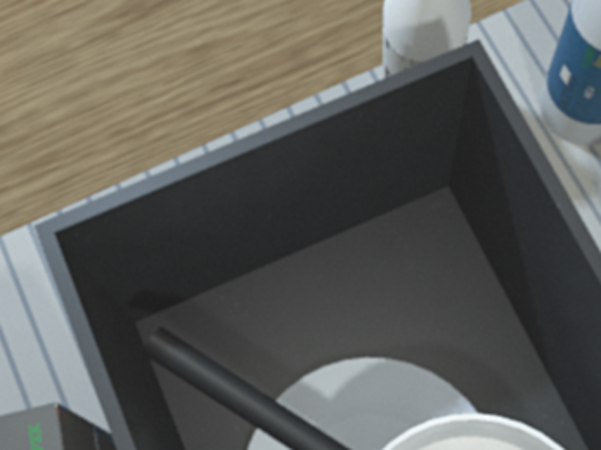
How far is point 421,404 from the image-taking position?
0.759m

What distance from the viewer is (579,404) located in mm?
719

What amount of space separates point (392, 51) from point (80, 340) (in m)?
0.333

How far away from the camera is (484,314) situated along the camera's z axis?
31.12 inches

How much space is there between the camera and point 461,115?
2.312 ft

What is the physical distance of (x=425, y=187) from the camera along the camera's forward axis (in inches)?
31.88

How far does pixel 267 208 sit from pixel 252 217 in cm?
1.3

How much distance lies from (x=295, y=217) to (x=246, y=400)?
0.156 m

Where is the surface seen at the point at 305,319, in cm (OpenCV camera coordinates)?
(0.4, 7.6, 79.9)

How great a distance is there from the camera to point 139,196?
2.000 ft

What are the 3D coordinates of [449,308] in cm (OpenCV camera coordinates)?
(12.0, 6.7, 79.4)

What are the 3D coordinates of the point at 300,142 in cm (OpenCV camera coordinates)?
(0.0, -5.2, 63.6)

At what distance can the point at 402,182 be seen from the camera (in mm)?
777

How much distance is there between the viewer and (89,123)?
1.582 meters

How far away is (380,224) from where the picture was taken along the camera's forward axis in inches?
32.39
